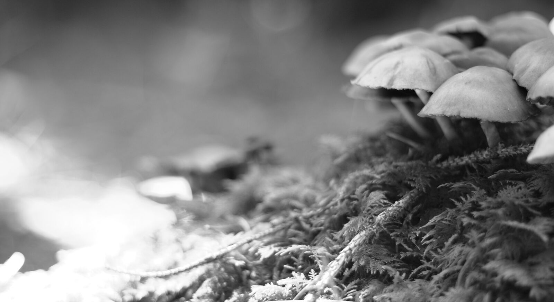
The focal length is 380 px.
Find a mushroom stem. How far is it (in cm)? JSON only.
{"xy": [440, 119], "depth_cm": 11.1}
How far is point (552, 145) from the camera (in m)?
0.069
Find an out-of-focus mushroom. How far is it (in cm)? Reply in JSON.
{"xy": [407, 41], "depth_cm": 11.8}
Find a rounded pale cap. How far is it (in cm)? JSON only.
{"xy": [481, 97], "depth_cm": 8.7}
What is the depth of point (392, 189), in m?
0.106
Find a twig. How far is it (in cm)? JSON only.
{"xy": [204, 259], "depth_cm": 9.9}
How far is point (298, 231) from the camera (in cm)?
11.0
